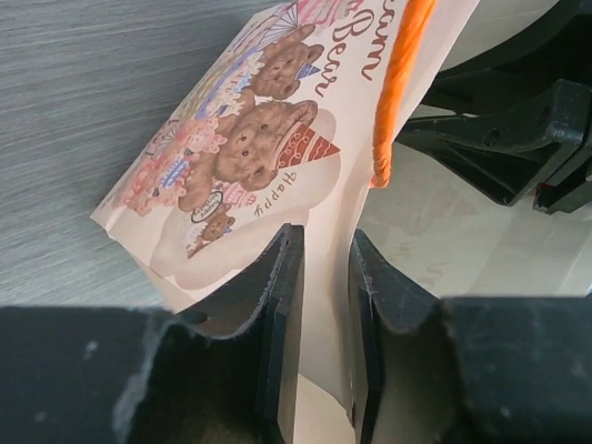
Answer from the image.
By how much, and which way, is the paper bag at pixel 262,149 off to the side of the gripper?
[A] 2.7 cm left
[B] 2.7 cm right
A

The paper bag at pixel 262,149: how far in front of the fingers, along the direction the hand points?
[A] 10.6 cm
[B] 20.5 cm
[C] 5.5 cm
C

